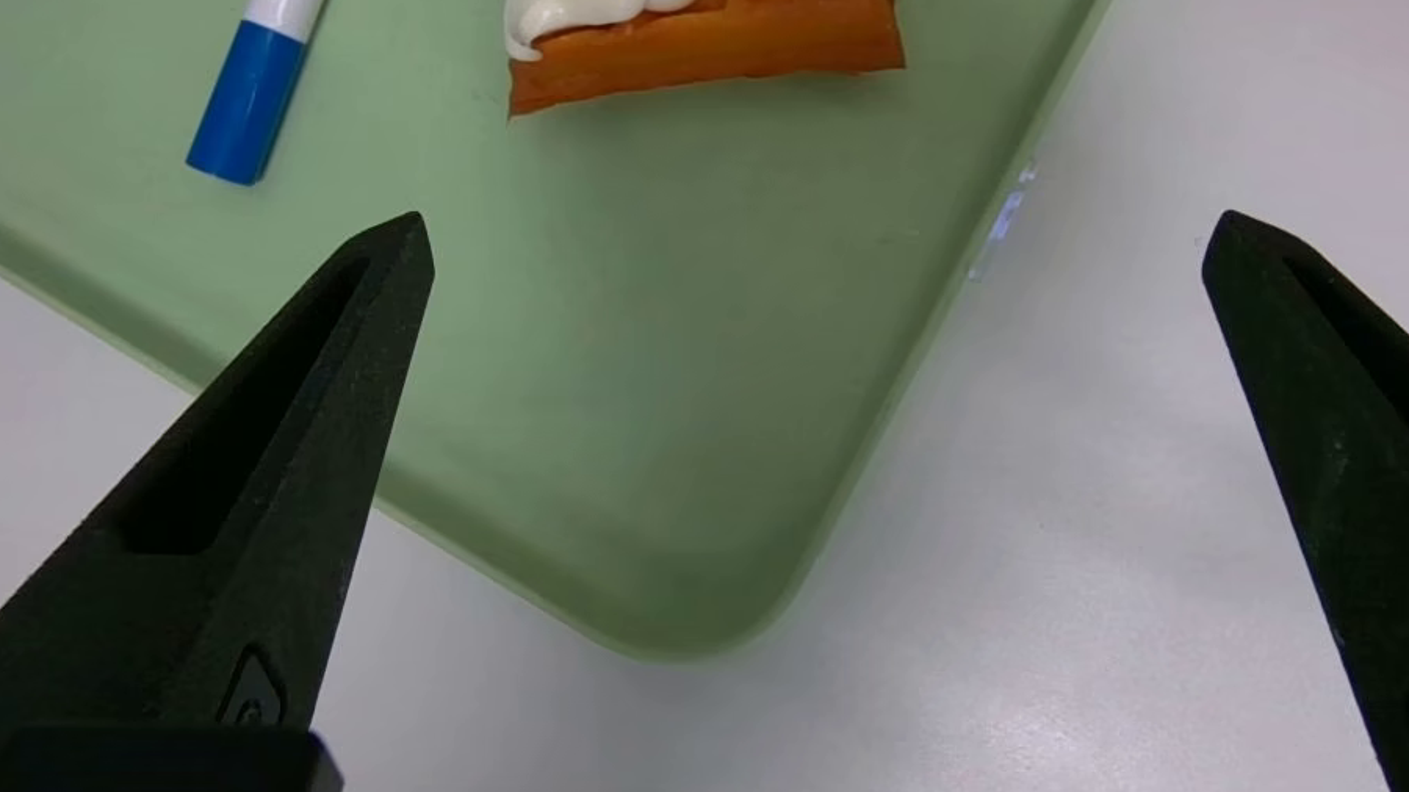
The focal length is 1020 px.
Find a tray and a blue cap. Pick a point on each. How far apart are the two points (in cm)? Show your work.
Tray: pixel (708, 241), depth ≈ 23.7 cm
Blue cap: pixel (262, 61), depth ≈ 24.3 cm
Offset in the image plane ≈ 11.6 cm
Depth offset = 24.3 − 23.7 = 0.6 cm
Total distance = √(offset in the image plane² + depth offset²) = √(11.6² + 0.6²) = 11.6 cm
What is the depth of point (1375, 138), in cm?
21.6
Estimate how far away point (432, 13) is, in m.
0.251
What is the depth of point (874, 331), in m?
0.230
